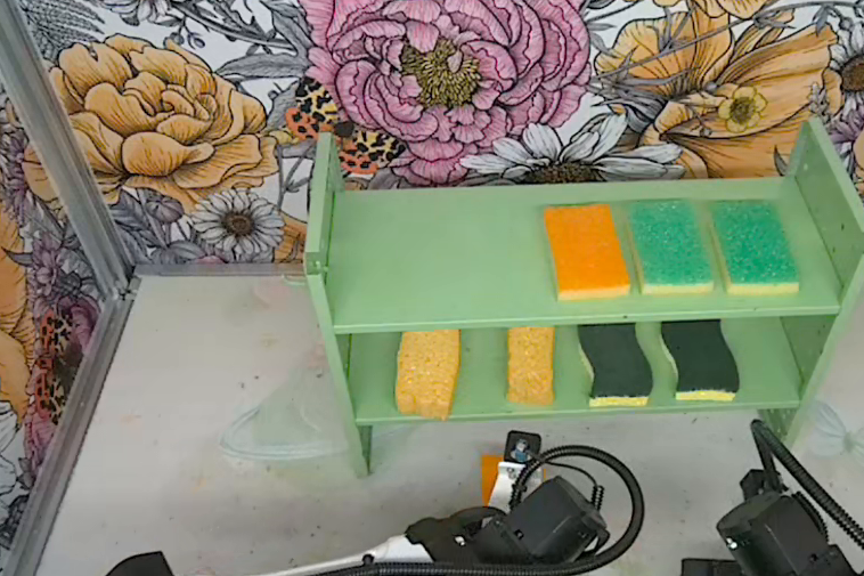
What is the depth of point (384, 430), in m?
1.070
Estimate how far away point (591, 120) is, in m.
1.106
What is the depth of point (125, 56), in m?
1.031
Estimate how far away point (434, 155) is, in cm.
114.6
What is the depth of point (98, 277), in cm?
124.7
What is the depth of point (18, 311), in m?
1.041
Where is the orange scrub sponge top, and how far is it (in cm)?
(589, 262), 84.2 cm
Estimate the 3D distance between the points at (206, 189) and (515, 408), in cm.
56.8
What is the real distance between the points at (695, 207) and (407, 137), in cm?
41.0
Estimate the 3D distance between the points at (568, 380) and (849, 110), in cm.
52.0
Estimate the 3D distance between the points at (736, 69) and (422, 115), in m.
0.392
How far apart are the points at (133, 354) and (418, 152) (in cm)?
46.3
